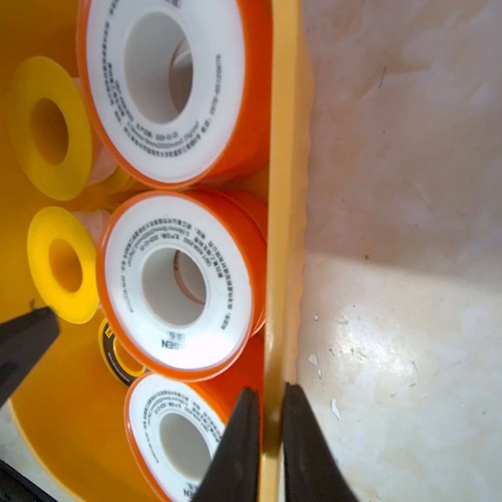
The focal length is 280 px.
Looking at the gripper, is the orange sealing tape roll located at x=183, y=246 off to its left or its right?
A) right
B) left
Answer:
B
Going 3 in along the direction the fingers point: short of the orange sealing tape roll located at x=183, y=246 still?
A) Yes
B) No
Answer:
B
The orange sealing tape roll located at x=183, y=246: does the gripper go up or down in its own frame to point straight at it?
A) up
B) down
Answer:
A
